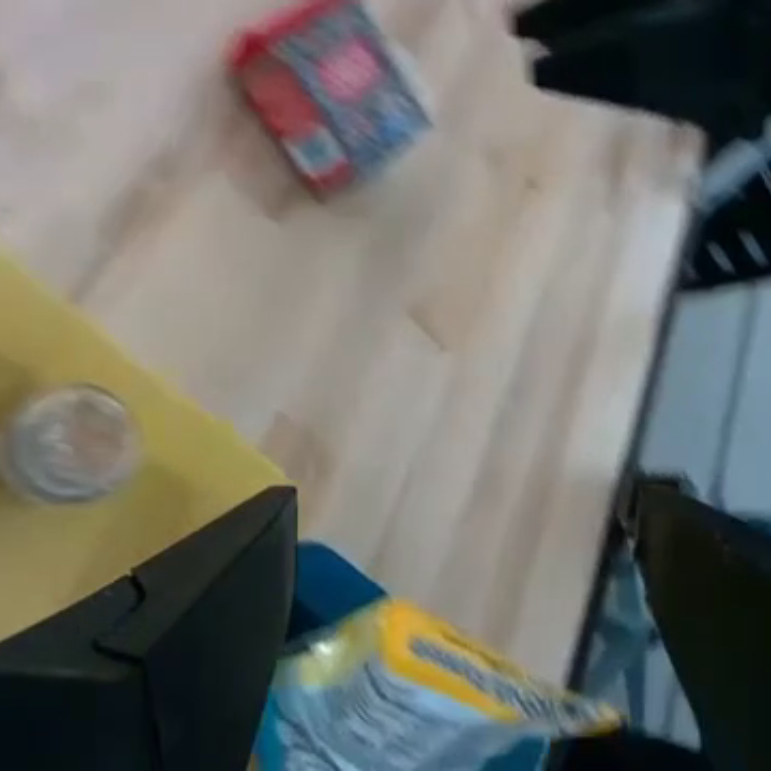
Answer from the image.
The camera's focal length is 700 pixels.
fingers -> the tin near (330, 91): lateral, vertical, depth? Round it.
5 centimetres to the left, then 8 centimetres up, then 25 centimetres forward

